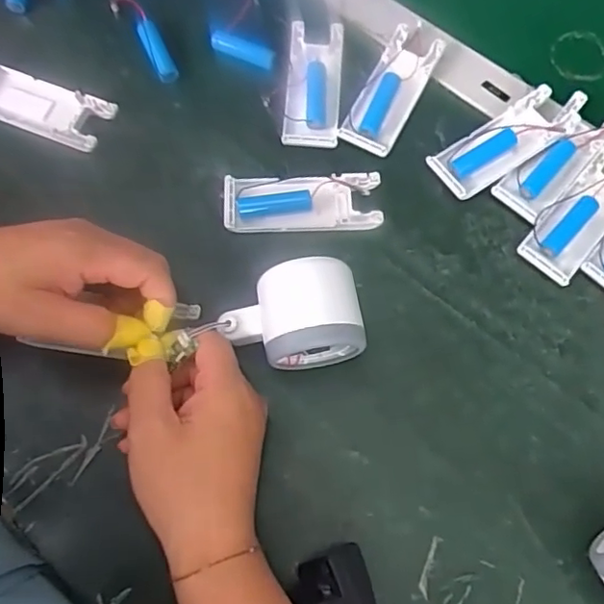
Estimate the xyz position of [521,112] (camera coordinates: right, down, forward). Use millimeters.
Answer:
(158, -137, 420)

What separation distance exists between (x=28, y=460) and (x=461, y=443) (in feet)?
0.845

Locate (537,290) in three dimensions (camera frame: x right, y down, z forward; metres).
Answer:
(0.157, -0.007, 0.393)

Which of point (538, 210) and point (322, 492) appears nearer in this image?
point (322, 492)

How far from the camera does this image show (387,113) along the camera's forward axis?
1.369ft

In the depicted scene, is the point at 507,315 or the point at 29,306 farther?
the point at 507,315

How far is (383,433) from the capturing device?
1.201 ft

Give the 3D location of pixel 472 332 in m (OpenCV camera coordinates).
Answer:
(0.111, 0.020, 0.384)

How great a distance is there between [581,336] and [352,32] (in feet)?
0.924

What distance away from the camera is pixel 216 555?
0.925 feet

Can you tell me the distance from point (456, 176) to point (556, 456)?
19.3 centimetres

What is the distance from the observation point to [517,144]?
406 mm

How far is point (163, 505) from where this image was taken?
0.287 metres

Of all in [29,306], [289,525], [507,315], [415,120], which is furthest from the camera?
[415,120]

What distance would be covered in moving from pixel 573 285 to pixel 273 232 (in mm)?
205

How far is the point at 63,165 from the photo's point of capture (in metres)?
0.427

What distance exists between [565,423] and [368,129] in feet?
0.765

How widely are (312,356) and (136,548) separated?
14.8 centimetres

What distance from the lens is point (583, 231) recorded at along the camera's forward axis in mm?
394

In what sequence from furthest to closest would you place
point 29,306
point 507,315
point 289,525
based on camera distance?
point 507,315
point 289,525
point 29,306

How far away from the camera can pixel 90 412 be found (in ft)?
1.216

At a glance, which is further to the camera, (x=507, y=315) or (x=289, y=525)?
(x=507, y=315)

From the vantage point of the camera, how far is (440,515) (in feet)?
1.157
